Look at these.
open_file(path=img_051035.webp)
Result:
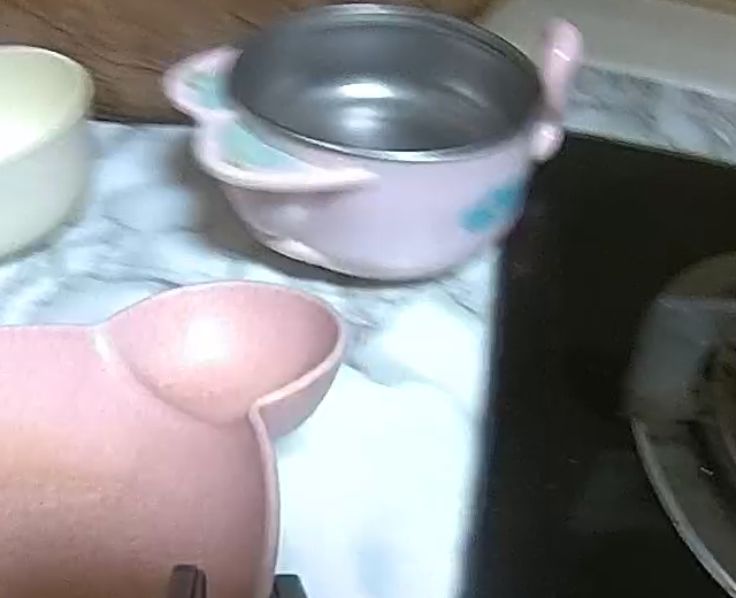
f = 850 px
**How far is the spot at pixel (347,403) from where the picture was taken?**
around 30.2 centimetres

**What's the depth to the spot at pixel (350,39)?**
around 36.5 centimetres

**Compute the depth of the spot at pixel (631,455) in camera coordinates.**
around 28.4 centimetres

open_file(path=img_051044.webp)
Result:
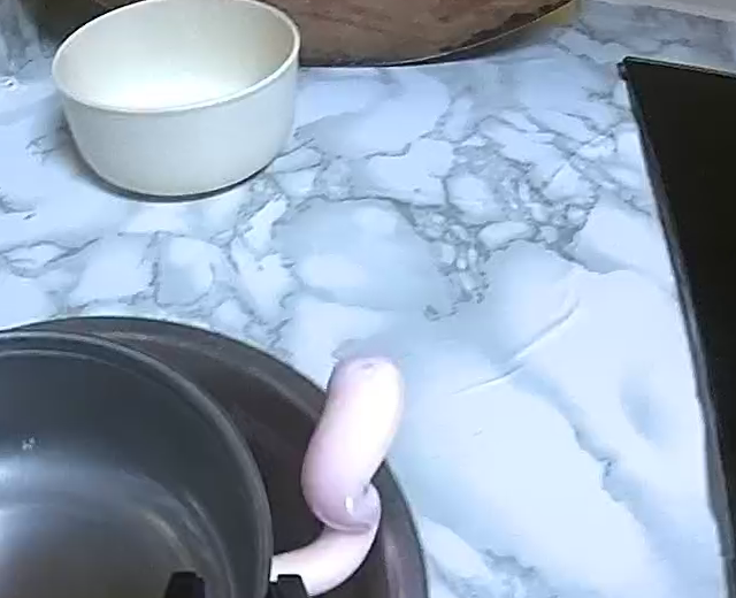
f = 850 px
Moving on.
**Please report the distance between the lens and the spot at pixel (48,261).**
around 36.1 centimetres

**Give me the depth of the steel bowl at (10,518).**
around 18.4 centimetres

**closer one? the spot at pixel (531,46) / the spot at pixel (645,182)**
the spot at pixel (645,182)

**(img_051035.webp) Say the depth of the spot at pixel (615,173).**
around 41.0 centimetres

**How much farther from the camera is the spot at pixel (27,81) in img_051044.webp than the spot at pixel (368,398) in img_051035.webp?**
16.4 centimetres

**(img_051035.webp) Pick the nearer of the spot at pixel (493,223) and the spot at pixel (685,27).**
the spot at pixel (493,223)

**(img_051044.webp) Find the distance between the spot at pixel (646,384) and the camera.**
around 32.3 centimetres

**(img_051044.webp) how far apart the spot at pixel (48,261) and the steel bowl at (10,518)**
around 19.8 centimetres

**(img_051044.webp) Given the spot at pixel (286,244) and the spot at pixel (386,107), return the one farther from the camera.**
the spot at pixel (386,107)

